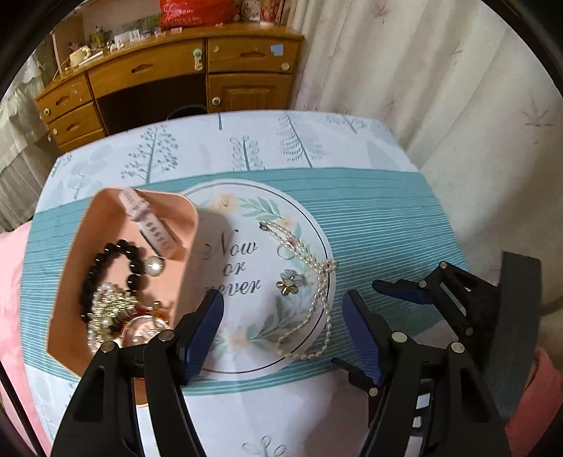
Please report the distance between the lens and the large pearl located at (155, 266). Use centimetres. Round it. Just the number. 18
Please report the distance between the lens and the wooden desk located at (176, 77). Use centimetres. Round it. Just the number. 57
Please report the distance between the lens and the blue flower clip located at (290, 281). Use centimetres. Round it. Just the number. 20
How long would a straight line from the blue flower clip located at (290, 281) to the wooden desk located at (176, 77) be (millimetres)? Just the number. 841
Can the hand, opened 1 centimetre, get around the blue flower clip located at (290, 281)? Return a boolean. False
